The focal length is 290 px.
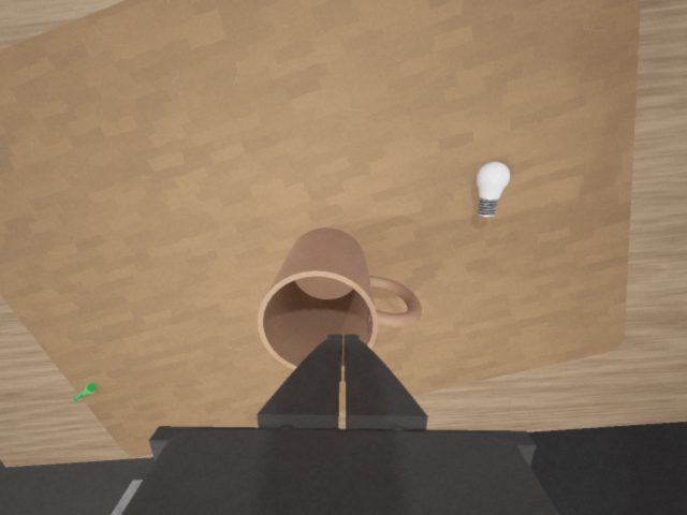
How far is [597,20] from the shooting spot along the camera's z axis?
7.64 inches

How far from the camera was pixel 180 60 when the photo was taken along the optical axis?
0.20 metres

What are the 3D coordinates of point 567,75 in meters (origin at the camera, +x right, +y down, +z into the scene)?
(0.160, -0.130, 0.205)

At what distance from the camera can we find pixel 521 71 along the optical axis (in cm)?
20.4

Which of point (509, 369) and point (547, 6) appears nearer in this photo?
point (547, 6)

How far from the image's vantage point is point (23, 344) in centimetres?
28.4

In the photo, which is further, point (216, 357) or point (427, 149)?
point (216, 357)

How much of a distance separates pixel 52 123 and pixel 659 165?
0.47 meters

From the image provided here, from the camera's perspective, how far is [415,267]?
0.26 meters

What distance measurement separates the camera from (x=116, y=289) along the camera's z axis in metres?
0.26

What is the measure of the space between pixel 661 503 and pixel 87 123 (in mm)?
937

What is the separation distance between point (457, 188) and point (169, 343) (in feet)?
1.00

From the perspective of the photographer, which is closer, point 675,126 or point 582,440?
point 675,126

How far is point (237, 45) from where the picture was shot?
0.652 ft

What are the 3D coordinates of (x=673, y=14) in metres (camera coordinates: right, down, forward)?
(0.223, -0.164, 0.193)

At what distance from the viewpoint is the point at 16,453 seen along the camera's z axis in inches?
13.24

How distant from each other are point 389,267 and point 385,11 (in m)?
0.19
